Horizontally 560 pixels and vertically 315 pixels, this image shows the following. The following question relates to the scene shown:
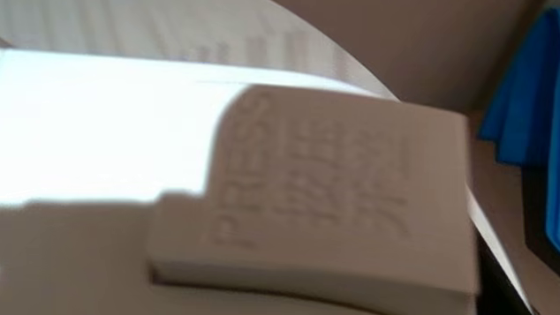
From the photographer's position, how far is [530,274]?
1.720 ft

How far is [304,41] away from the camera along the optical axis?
0.966 ft

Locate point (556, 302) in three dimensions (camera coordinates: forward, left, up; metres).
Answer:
(0.507, -0.259, -0.135)

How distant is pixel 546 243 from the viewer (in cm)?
53.9

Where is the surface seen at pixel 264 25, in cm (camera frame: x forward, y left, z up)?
(30.0, 0.8, 6.7)

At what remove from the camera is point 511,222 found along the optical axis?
55.1 centimetres

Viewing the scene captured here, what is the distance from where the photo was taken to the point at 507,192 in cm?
57.1

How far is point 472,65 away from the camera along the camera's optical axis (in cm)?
63.0

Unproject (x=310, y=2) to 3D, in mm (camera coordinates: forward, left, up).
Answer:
(501, -26, 132)

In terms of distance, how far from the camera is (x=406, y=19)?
54.8 cm

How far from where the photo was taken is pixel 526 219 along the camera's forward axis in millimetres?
553

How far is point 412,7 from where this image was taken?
53.4cm
